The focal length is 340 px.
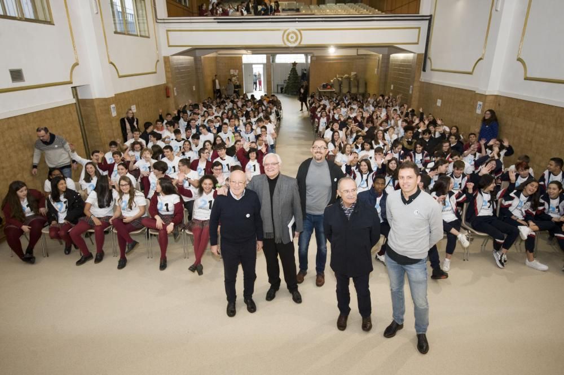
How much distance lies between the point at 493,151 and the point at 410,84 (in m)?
7.51

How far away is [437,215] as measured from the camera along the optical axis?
283 cm

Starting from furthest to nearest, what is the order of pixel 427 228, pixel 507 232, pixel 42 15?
pixel 42 15, pixel 507 232, pixel 427 228

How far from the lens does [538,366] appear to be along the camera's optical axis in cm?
304

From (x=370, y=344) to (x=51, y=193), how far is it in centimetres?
473

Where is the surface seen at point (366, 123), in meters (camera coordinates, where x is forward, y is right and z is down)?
(9.44, 2.38, -1.80)

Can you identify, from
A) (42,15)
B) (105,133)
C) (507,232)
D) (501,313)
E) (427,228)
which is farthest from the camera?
(105,133)

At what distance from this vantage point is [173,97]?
13.4 m

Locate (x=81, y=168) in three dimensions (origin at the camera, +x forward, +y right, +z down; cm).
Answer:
(807, -481, -46)

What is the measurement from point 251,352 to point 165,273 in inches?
74.2

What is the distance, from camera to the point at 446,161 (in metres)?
5.39

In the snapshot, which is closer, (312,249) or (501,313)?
(501,313)

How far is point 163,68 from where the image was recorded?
41.5 ft

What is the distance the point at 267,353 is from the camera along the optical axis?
10.6 feet

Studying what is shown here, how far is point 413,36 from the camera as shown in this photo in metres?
11.8

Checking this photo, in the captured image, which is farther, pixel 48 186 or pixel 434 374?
pixel 48 186

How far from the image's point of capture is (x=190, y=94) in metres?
16.3

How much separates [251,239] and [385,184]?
7.69 feet

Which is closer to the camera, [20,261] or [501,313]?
[501,313]

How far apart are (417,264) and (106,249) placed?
451 centimetres

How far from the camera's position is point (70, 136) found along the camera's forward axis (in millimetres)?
7602

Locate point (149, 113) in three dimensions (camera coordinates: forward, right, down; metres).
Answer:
(11.47, -4.53, -2.52)

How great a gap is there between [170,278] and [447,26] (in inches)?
422
